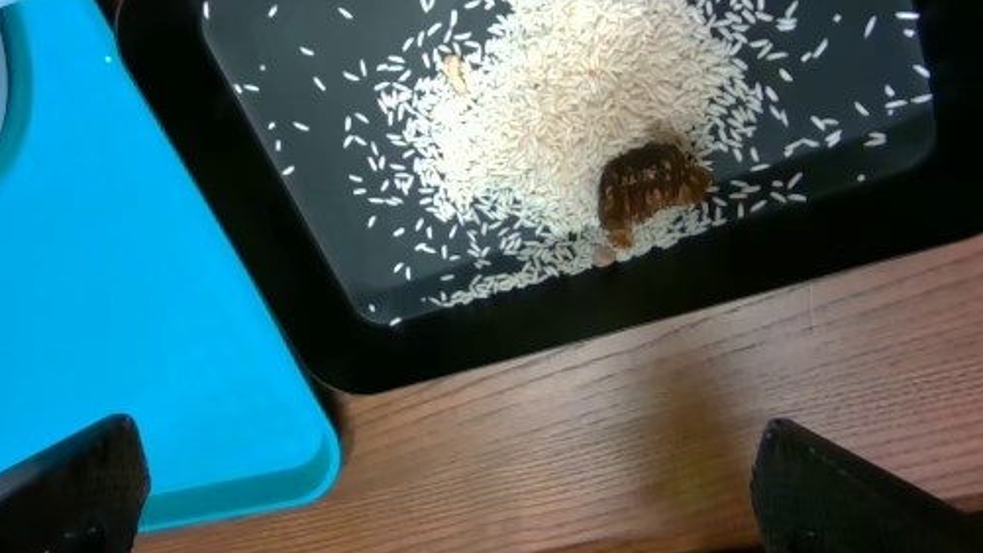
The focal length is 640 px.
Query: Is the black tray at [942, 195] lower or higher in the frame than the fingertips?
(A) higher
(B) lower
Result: A
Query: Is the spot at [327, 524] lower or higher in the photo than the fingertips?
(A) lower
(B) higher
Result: A
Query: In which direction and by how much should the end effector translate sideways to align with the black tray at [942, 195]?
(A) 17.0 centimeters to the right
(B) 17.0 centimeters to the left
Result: A
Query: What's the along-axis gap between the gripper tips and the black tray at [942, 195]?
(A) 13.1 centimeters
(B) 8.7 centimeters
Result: A
